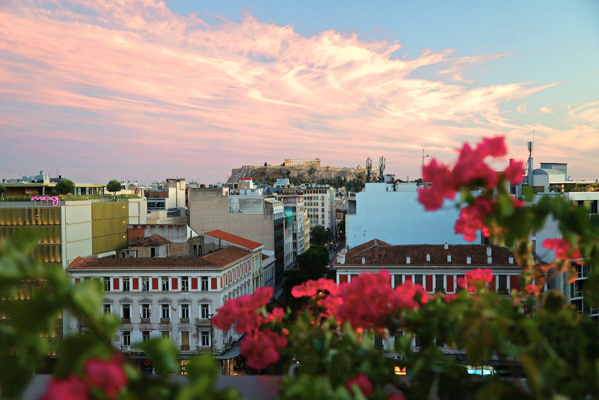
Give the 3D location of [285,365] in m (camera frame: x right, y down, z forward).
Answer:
(-0.08, 0.93, 2.73)

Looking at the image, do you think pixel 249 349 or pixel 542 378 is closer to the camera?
pixel 542 378

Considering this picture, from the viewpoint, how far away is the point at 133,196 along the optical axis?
4481 centimetres

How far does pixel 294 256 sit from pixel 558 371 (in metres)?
59.0

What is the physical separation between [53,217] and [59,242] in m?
1.65

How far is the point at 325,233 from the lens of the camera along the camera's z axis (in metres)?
76.3

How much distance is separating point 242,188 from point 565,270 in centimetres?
5670

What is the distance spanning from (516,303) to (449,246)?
26986mm

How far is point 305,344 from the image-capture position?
2479 mm

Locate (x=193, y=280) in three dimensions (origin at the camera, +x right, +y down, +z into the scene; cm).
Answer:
(-627, 474, 2872)

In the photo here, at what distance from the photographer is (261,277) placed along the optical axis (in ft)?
132

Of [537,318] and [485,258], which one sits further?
[485,258]

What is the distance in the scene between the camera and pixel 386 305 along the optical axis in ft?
8.98

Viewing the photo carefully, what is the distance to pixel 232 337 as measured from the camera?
30.2 metres

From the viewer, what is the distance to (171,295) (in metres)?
28.8

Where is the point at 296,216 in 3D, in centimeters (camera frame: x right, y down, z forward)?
(-43, 219, 6369)

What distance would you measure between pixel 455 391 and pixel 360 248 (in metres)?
30.1

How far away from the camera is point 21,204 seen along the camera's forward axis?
31.1 meters

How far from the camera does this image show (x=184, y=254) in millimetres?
35625

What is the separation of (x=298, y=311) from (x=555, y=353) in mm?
1879

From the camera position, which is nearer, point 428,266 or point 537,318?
point 537,318

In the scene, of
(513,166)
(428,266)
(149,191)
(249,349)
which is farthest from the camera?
(149,191)

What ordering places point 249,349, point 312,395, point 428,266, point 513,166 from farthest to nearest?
1. point 428,266
2. point 249,349
3. point 513,166
4. point 312,395
